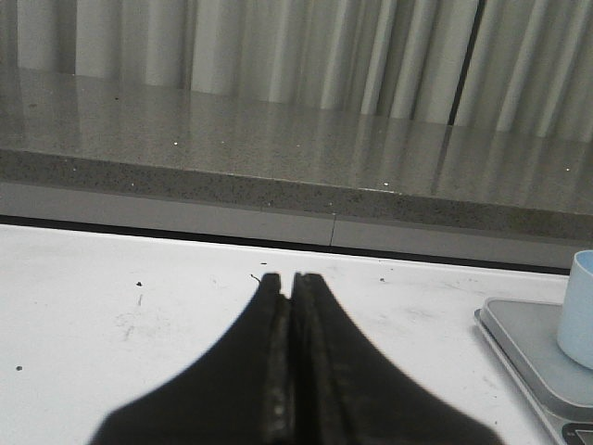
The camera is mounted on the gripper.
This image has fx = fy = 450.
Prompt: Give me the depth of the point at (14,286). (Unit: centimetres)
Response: About 44.6 centimetres

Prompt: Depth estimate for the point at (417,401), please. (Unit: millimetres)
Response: About 66 millimetres

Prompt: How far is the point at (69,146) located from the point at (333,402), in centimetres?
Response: About 58.8 centimetres

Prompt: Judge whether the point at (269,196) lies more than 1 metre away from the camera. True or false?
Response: False

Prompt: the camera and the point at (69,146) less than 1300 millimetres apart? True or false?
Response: True

